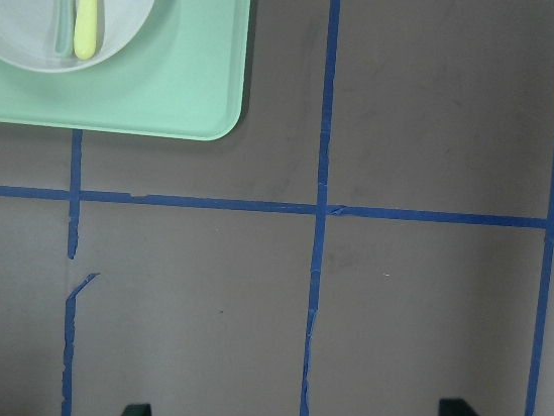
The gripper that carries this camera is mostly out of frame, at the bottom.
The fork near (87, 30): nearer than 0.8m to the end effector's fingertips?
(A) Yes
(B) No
(A)
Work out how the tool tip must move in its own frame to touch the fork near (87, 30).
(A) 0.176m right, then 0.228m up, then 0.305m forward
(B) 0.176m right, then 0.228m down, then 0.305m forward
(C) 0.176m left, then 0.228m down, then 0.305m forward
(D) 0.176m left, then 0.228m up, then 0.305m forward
(D)
